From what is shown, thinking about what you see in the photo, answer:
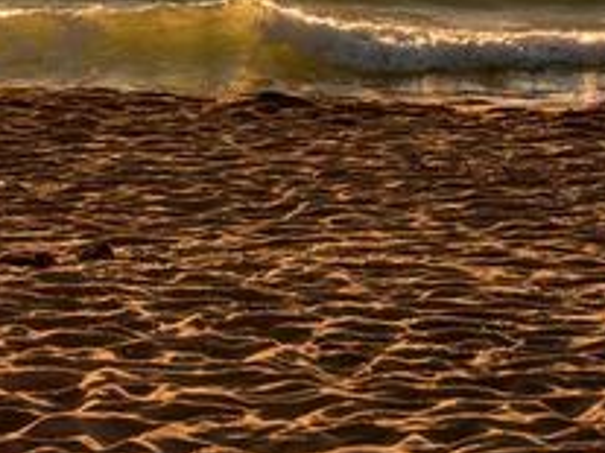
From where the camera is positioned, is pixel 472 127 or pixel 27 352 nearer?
pixel 27 352

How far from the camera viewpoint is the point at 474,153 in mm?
12292

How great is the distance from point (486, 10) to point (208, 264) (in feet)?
60.1

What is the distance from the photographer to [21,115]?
1361 centimetres

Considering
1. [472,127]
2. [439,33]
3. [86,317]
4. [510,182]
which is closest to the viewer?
[86,317]

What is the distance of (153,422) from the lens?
6.71 m

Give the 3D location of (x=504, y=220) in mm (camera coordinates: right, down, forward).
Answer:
(1095, -34, 10178)

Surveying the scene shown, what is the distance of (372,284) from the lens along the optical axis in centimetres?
865

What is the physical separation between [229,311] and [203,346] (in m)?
0.53

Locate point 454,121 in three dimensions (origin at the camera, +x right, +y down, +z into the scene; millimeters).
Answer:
(1118, -776, 13722)

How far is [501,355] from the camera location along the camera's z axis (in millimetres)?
7537

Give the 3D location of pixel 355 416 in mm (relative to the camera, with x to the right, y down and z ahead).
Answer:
(188, 682, 6761)

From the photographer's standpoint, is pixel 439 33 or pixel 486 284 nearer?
pixel 486 284

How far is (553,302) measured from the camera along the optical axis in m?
8.38

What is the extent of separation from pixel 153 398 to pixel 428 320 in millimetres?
1562

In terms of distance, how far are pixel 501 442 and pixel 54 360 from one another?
6.24 ft

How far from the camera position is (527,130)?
13313 millimetres

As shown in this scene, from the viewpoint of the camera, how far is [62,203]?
34.4ft

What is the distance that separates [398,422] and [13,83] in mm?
11761

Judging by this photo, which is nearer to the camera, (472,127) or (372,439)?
(372,439)

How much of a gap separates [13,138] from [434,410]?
21.1 ft

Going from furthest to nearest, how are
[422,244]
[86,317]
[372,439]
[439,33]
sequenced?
[439,33] → [422,244] → [86,317] → [372,439]

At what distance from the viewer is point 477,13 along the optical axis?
1042 inches
